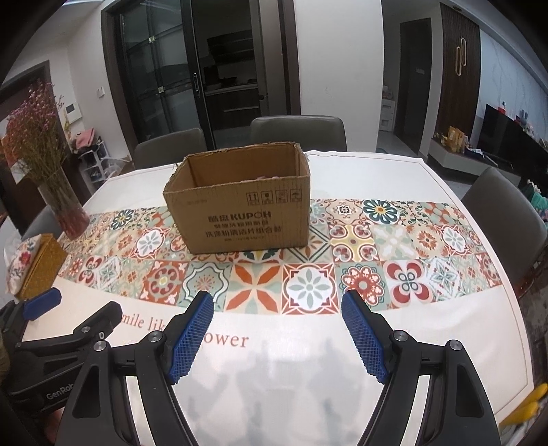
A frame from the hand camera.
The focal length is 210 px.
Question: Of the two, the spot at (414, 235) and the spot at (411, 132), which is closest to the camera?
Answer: The spot at (414, 235).

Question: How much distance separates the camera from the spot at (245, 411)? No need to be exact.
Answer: 8 inches.

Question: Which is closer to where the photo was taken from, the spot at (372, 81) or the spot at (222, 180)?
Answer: The spot at (222, 180).

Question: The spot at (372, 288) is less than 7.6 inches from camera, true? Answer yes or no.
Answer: No.

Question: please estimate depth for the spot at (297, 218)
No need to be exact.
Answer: 14 inches.

